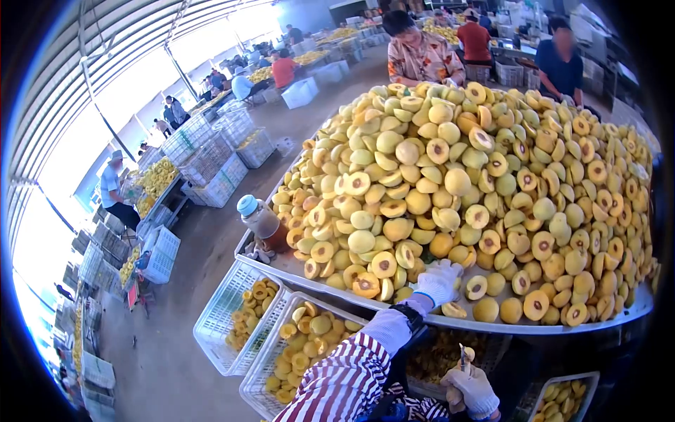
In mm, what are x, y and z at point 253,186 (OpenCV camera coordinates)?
(-788, -200, 1929)

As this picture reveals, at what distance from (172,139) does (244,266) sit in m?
1.497

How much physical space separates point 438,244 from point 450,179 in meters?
0.180

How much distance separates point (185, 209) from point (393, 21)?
2805mm

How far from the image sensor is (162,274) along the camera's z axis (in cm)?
142.7

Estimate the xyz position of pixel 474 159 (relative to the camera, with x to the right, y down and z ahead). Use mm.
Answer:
(355, -123, 468)

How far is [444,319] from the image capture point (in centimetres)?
39.8

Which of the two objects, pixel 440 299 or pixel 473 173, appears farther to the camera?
pixel 473 173

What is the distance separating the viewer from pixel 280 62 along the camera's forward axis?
2714 millimetres

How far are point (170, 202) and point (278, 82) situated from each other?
228.8cm

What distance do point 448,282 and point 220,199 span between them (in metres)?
2.027

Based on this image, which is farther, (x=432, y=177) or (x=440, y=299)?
(x=432, y=177)

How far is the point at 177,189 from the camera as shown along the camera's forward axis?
7.592ft

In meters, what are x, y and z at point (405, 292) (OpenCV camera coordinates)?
(0.173, 0.214, 0.498)

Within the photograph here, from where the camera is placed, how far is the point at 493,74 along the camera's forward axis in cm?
180.2

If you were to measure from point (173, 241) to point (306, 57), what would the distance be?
4033 mm

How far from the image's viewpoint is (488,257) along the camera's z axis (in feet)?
1.535

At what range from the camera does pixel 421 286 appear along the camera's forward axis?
0.442 meters

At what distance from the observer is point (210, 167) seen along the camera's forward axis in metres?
1.727

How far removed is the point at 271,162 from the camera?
2.174 metres
